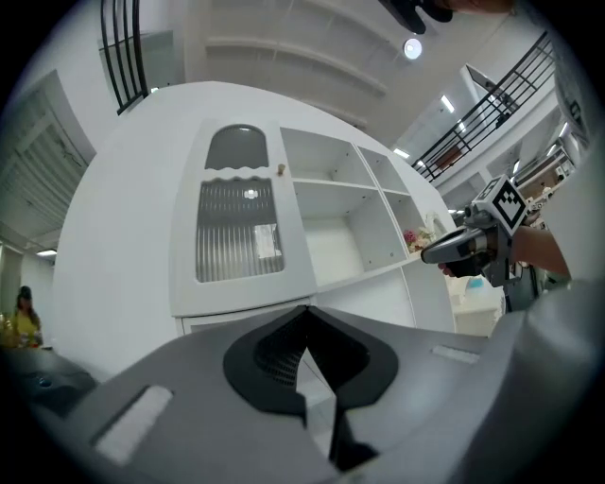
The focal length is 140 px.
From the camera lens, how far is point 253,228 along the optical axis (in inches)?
12.02

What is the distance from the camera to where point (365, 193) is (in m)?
0.553

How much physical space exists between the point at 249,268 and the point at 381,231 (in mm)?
527

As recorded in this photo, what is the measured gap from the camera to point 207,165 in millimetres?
318

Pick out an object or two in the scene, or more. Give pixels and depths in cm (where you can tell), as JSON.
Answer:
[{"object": "round ceiling light", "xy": [412, 46]}, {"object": "tall white cabinet", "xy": [312, 189], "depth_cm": 46.1}]

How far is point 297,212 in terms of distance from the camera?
346 mm

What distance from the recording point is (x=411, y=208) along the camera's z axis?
25.62 inches

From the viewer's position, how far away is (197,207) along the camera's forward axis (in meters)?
0.274

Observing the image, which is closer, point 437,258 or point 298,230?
point 437,258

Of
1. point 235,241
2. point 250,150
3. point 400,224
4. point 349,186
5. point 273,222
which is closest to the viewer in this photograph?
point 235,241

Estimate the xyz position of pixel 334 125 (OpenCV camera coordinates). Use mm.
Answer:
(296, -1145, 1182)

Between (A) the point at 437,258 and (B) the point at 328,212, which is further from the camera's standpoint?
(B) the point at 328,212

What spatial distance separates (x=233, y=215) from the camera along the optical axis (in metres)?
0.302

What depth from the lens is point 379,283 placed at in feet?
2.229

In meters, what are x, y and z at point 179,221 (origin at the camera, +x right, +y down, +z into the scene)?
(-0.271, -0.040, 0.250)

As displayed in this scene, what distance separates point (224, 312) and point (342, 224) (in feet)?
2.073

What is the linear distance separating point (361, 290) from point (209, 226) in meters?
0.653

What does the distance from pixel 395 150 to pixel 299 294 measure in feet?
19.059
